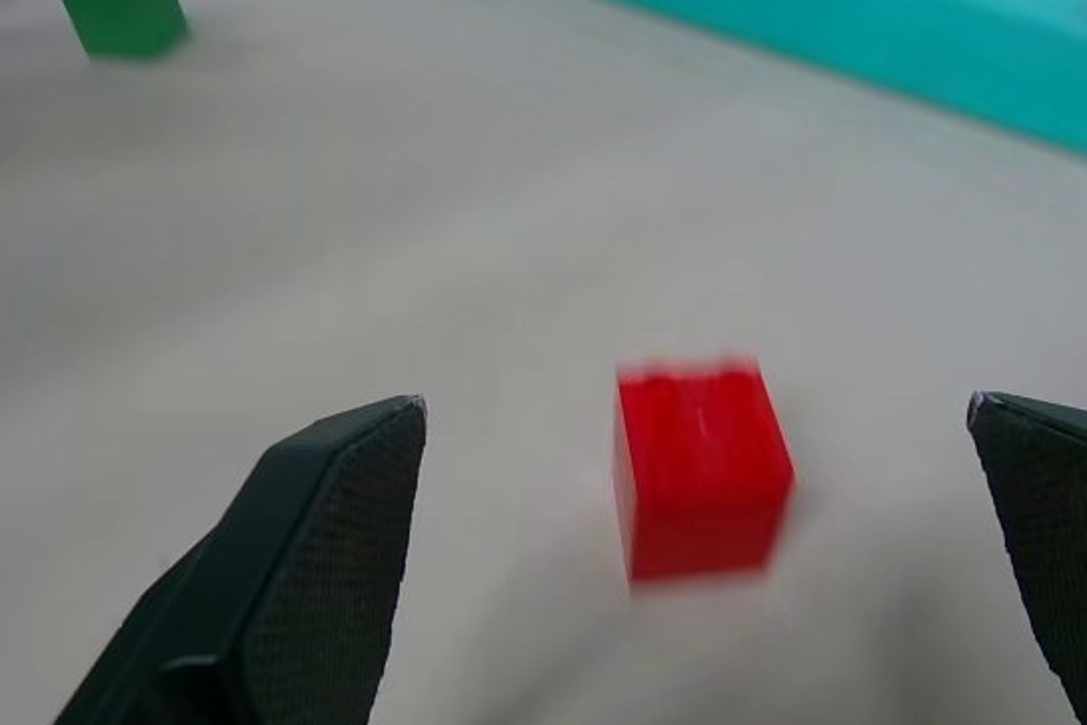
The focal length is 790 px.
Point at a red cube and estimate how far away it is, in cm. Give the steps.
Pixel: (702, 458)
Edge pixels: (692, 370), (714, 572)
Span in the image = sqrt((714 - 692)^2 + (572 - 370)^2) = 203 px
Actual span: about 4.1 cm
Distance = focal length * actual span / span in the image = 790 * 4.1 / 203 = 16.0 cm
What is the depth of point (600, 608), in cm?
15.5
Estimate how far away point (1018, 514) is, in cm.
9.0
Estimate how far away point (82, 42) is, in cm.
32.2
